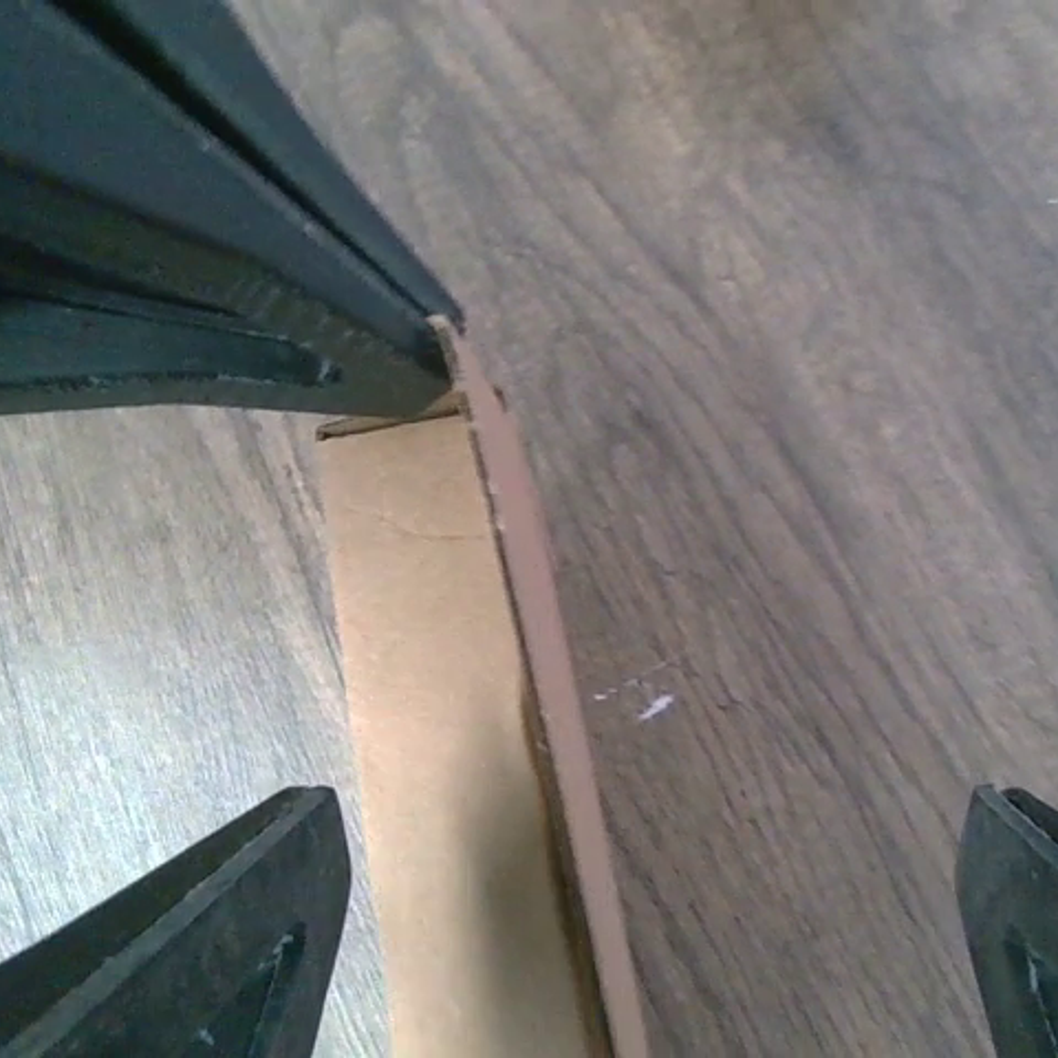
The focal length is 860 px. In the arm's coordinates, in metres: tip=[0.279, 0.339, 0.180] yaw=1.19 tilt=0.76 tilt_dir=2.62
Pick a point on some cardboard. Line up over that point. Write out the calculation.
Cardboard: pixel (508, 959)
Spot straight below the gripper: (574, 820)
Error right in the picture ≈ -0.016 m
Error up in the picture ≈ -0.017 m
Picture right, in the arm's axes = (cos(yaw), sin(yaw)) = (cos(1.19), sin(1.19)) = (0.372, 0.928)
Picture up, in the arm's axes = (-sin(yaw), cos(yaw)) = (-0.928, 0.372)
Move = error right × picture right + error up × picture up = -0.016 × (0.372, 0.928) + (-0.017) × (-0.928, 0.372) = (0.010, -0.021) m
New position = tip + move = (0.279, 0.339) + (0.010, -0.021) = (0.289, 0.318) m
Length of the move = √(0.010² + (-0.021)²) = 0.023 m
Lined up before the move (within 0.02 m)? 0.023 ≥ 0.02, so no
